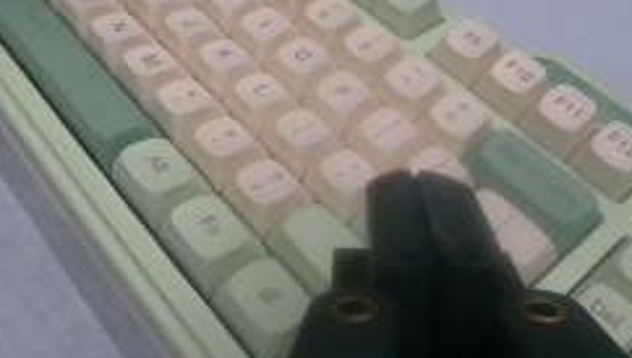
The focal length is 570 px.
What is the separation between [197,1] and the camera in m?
0.20

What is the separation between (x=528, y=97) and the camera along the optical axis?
166 mm

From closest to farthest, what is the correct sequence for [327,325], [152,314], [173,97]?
[327,325]
[152,314]
[173,97]

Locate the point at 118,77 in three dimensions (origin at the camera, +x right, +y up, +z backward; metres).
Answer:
(-0.058, 0.030, -0.175)

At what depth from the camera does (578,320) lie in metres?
0.07

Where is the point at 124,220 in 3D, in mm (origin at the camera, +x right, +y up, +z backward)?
(-47, -11, -146)

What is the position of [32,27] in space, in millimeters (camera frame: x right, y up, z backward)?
(-84, 45, -180)

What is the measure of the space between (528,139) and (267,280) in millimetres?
89

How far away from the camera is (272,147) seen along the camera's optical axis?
0.16m

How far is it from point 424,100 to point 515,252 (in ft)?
0.18

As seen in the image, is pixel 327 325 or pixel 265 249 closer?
pixel 327 325

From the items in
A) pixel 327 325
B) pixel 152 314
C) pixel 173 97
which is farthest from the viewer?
pixel 173 97

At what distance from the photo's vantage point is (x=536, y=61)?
0.19 meters

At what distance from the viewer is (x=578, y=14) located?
0.27 metres

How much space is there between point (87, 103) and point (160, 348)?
0.07 metres

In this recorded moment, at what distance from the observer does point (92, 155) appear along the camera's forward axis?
16.0 cm

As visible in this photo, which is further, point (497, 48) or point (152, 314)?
point (497, 48)

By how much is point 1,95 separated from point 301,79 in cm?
8.7

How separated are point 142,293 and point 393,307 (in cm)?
8.3

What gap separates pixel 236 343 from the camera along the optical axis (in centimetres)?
12.6

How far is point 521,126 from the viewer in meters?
0.17

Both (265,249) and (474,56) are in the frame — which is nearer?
(265,249)

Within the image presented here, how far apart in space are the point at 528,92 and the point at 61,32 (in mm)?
141
